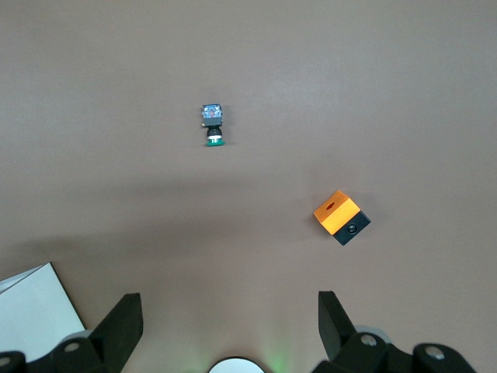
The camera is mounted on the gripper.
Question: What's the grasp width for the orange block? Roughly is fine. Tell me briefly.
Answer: The real-world width of the orange block is close to 3 inches.

